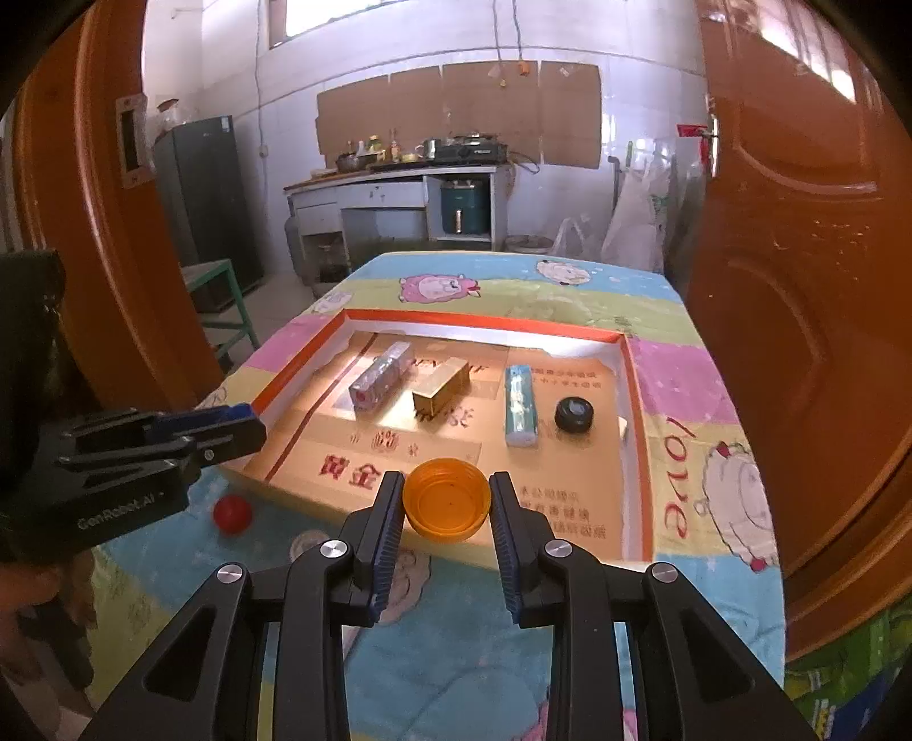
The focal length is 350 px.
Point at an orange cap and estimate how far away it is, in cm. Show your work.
Pixel: (444, 495)
Opposite edges: (446, 457), (446, 542)
Size in the image = 542 − 457 = 85 px
True size ≈ 3.0 cm
Distance = focal length × true size ÷ size in the image = 350 × 3.0 ÷ 85 = 12.4 cm
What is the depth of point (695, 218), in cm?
110.1
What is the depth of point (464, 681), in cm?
13.1
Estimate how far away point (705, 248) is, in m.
0.715
